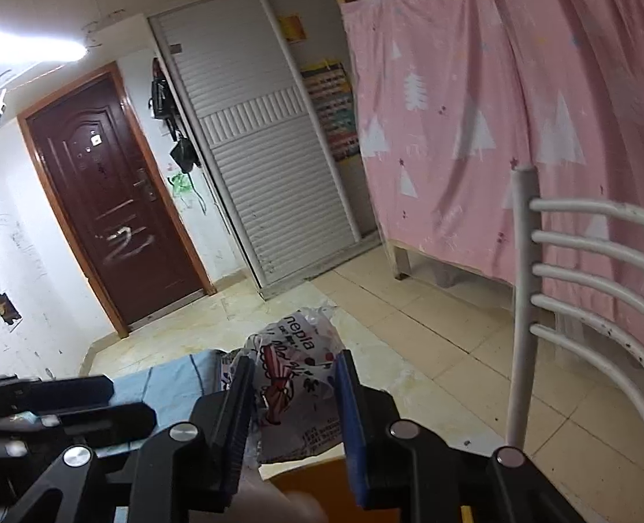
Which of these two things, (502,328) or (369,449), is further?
(502,328)

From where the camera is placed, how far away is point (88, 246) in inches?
91.22

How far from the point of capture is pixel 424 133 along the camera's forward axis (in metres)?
1.357

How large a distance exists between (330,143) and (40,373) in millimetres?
2358

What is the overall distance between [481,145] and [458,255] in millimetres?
467

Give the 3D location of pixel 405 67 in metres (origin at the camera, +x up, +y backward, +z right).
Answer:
(0.814, -1.308, 0.362)

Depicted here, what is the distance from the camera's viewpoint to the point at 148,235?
2.499 meters

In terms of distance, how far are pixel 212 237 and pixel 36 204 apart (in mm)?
1477

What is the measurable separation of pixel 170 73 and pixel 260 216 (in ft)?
3.496

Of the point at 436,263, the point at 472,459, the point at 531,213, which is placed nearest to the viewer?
the point at 472,459

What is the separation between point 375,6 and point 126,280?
252.0cm

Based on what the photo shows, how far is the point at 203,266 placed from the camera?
267.6 cm

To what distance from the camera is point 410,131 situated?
1.423 metres

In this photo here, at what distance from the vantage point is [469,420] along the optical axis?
984mm

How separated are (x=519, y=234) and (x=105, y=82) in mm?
2868

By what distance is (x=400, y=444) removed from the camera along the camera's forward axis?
7.2 centimetres

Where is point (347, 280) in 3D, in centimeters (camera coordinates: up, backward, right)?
(-11.9, -218.9, 15.7)

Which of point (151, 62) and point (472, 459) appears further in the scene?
point (151, 62)

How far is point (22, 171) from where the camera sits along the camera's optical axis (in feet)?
6.284

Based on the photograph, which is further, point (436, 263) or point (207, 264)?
point (207, 264)

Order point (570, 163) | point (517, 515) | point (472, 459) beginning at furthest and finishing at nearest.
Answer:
point (570, 163), point (472, 459), point (517, 515)

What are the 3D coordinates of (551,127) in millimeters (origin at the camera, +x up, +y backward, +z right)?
(408, -854, 701)

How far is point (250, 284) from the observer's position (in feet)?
8.689
